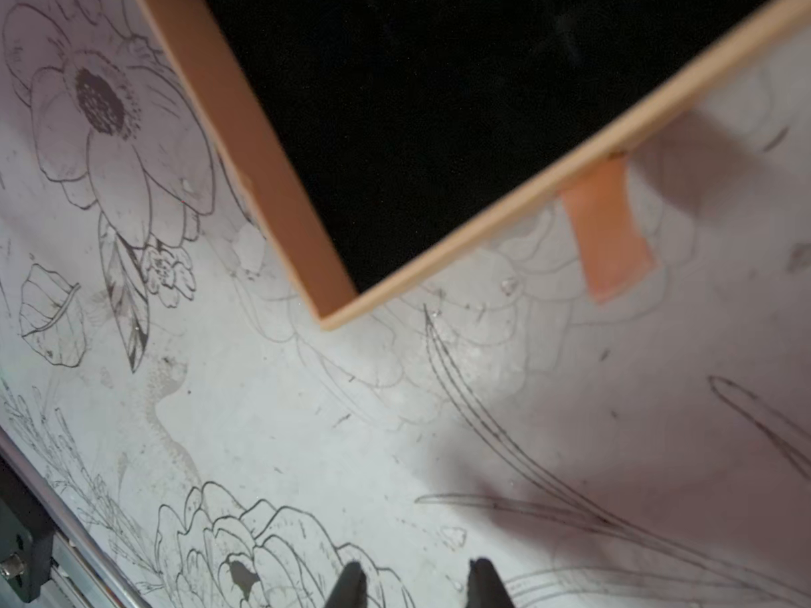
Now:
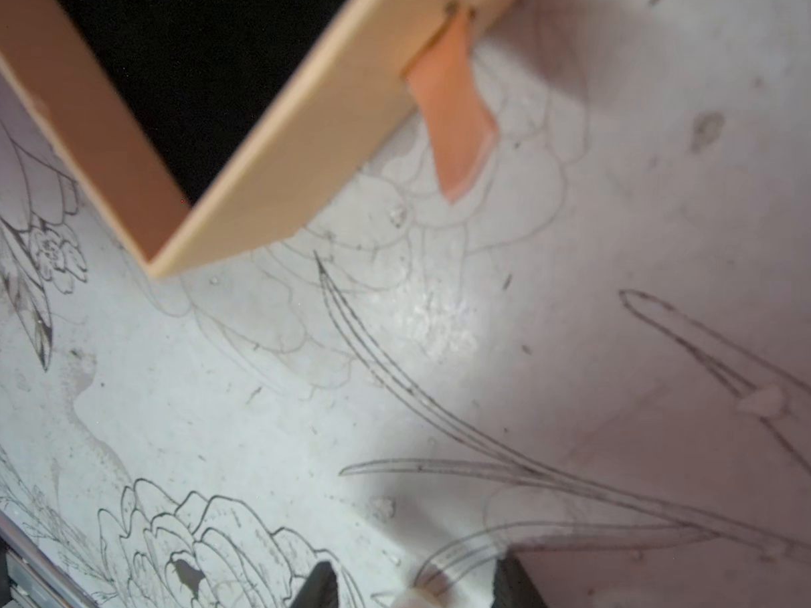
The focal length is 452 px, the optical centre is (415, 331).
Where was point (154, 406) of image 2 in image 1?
[239, 418]
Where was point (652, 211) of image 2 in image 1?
[746, 314]
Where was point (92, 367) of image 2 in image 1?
[182, 375]
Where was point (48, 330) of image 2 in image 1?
[144, 337]
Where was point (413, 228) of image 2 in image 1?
[521, 298]
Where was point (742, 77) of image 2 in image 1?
out of view
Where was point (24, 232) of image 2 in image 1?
[138, 249]
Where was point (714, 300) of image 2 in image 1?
[795, 395]
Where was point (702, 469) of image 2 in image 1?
[767, 538]
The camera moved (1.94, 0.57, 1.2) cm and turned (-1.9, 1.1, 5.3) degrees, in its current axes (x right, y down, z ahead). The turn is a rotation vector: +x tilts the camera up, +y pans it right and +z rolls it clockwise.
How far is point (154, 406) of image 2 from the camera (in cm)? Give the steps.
In image 1: (239, 418)
Lens distortion: small
Without the rotation = (239, 418) rotated by (1.9, -1.1, -5.3) degrees = (238, 419)
Parallax in x = 238 - 154 = 84 px
Pixels from centre = 238 - 415 = -177 px
Depth = (focal length × move right - pixels from centre × move ahead) / parallax = (452 × 1.94 - (-177) × 1.2) / 84 = (876.88 - (-212.4)) / 84 = 1089.28 / 84 = 13.0 cm
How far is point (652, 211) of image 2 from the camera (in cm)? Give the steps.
In image 1: (746, 314)
Lens distortion: small
Without the rotation = (746, 314) rotated by (1.9, -1.1, -5.3) degrees = (730, 270)
Parallax in x = 730 - 652 = 78 px
Pixels from centre = 730 - 415 = 315 px
Depth = (focal length × move right - pixels from centre × move ahead) / parallax = (452 × 1.94 - 315 × 1.2) / 78 = (876.88 - 378) / 78 = 498.88 / 78 = 6.4 cm
